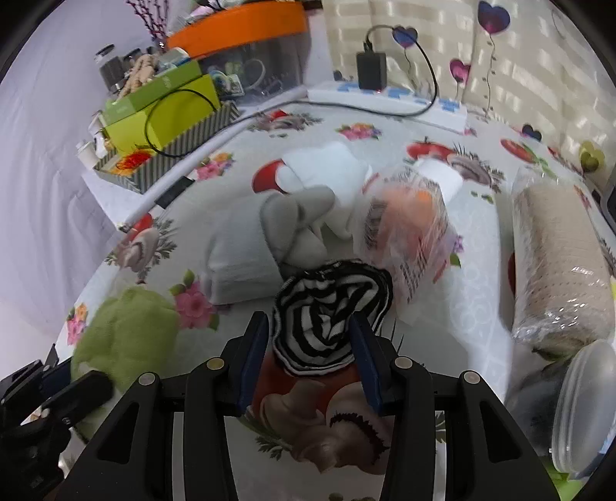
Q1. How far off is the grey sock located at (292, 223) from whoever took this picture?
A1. 11.5 centimeters.

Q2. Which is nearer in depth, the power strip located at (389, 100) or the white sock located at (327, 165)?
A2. The white sock.

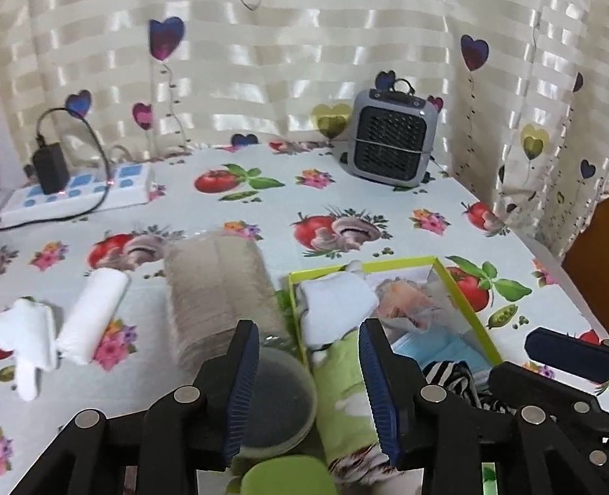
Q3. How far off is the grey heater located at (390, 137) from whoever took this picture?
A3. 43.6 centimeters.

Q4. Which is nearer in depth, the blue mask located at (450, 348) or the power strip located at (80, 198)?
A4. The blue mask.

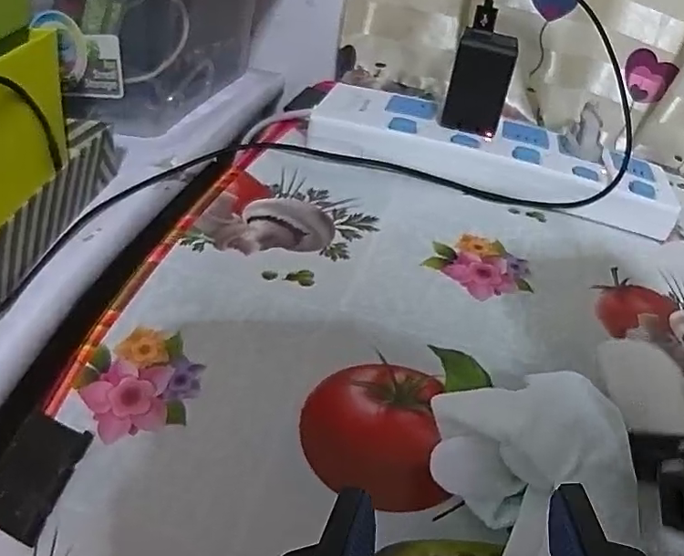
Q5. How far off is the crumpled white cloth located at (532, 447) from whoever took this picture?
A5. 15.9 centimeters.

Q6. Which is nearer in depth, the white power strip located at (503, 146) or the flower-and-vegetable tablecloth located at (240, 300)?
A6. The flower-and-vegetable tablecloth.

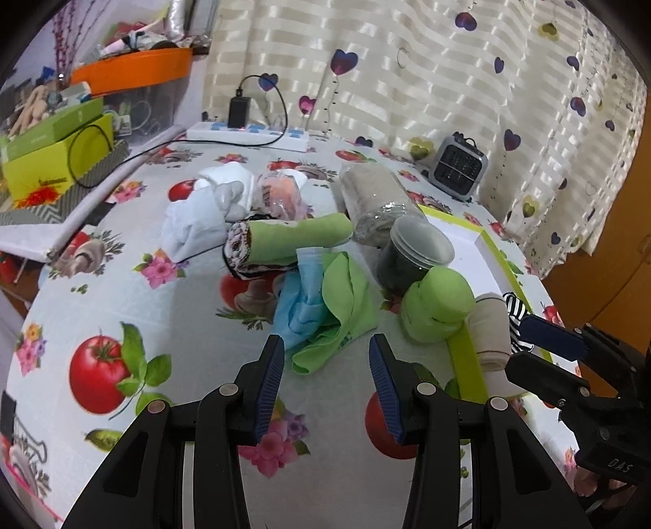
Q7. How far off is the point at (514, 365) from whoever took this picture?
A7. 9.4 centimeters.

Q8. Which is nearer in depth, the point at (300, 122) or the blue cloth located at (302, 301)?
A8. The blue cloth located at (302, 301).

